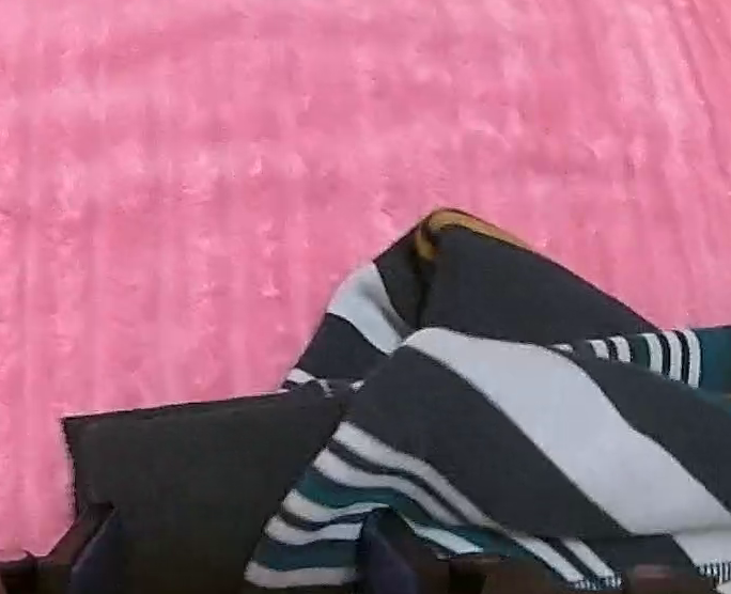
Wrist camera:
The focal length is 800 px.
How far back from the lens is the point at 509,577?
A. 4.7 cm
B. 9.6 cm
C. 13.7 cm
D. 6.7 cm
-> B. 9.6 cm
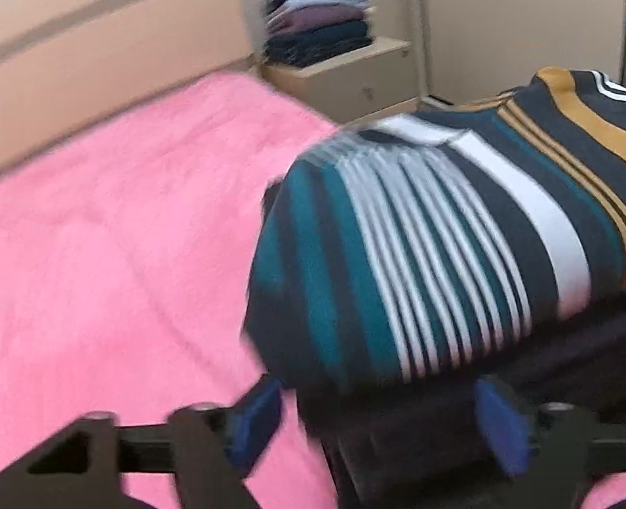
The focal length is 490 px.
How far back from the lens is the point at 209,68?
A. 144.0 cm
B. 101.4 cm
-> A. 144.0 cm
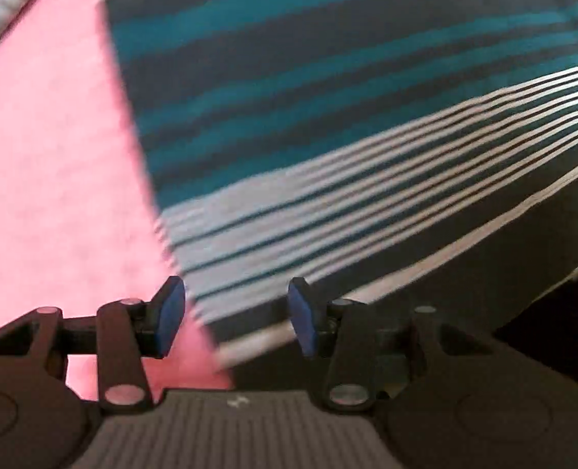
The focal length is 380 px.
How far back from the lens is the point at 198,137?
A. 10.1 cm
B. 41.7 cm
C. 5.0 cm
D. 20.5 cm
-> D. 20.5 cm
